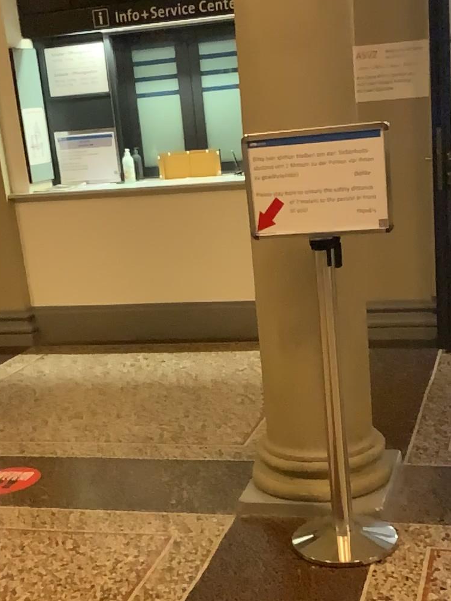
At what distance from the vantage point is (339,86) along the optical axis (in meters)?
3.15

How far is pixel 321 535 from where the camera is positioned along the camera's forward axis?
10.3 ft

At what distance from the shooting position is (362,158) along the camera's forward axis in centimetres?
284

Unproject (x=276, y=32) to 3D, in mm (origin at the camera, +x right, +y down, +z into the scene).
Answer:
(165, -861, 3135)

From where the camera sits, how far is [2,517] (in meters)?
3.62

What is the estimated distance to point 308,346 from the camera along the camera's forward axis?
130 inches

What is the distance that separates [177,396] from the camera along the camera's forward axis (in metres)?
4.86

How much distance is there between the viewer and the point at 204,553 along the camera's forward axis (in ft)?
10.4

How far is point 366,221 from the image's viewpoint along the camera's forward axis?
287cm

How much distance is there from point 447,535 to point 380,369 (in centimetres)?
185

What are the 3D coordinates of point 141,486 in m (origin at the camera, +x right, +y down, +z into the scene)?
(-0.34, 0.75, 3.81)

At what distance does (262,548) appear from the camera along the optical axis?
3.17m

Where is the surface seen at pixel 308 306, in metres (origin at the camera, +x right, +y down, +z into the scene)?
(0.28, 0.02, 3.27)
